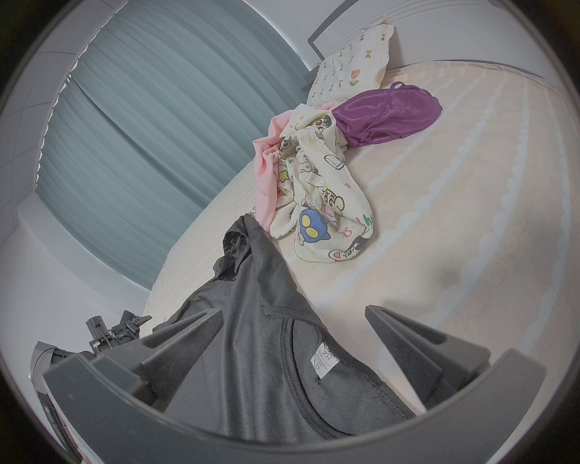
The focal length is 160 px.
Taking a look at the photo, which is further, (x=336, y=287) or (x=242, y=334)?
(x=242, y=334)

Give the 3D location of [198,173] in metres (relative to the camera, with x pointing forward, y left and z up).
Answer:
(1.289, 0.850, 0.547)

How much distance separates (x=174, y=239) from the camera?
1.56 m

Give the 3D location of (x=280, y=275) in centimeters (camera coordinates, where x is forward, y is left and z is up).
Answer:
(18.8, 1.2, -5.3)

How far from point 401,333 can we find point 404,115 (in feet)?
1.00

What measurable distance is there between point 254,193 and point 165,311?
537 mm

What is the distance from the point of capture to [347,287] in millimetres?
141

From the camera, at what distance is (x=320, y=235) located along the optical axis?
0.17 m

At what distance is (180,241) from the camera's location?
1.07 meters

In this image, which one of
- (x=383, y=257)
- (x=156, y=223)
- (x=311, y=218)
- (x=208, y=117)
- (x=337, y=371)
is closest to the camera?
(x=337, y=371)

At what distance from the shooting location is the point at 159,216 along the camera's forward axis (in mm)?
1367

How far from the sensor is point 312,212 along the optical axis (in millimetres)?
169

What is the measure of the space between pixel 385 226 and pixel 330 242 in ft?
0.20

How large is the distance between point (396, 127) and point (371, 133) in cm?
4.7

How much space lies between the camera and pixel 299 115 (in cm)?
21.4

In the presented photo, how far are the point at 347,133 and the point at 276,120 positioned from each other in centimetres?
13.3

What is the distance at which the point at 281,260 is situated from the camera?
210 mm

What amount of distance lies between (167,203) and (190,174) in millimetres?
399

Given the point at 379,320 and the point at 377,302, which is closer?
the point at 379,320

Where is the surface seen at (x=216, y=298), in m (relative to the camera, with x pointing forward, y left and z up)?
(0.265, 0.137, -0.123)

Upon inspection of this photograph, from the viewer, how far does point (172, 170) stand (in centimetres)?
118.6

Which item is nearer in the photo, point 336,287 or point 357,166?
point 336,287

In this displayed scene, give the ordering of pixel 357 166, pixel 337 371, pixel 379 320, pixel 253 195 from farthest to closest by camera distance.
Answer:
1. pixel 253 195
2. pixel 357 166
3. pixel 337 371
4. pixel 379 320
